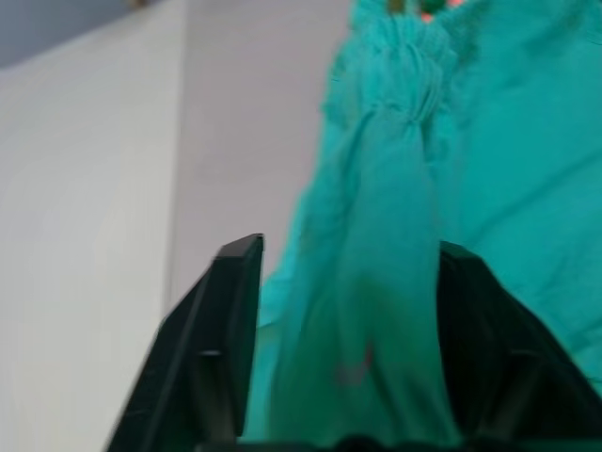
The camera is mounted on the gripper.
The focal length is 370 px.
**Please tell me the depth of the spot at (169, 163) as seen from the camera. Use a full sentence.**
Measured from the camera, the spot at (169, 163) is 0.348m away.

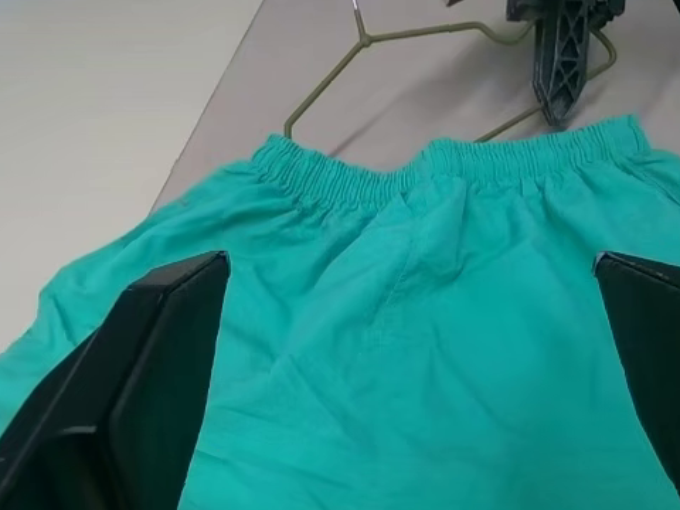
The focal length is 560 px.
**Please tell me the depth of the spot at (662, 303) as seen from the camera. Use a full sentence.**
Measured from the camera, the spot at (662, 303) is 0.081m away.

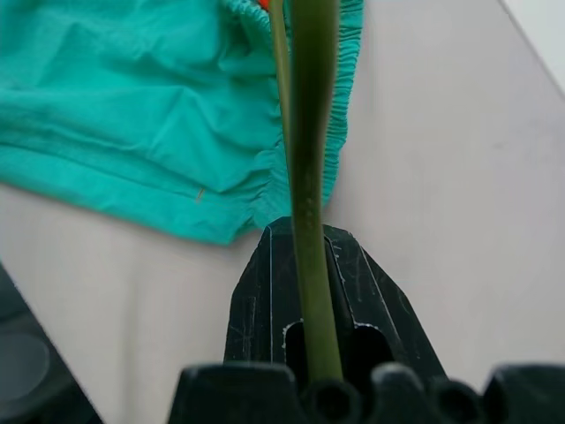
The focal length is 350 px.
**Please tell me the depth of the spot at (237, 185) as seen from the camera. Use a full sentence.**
Measured from the camera, the spot at (237, 185) is 0.163m away.

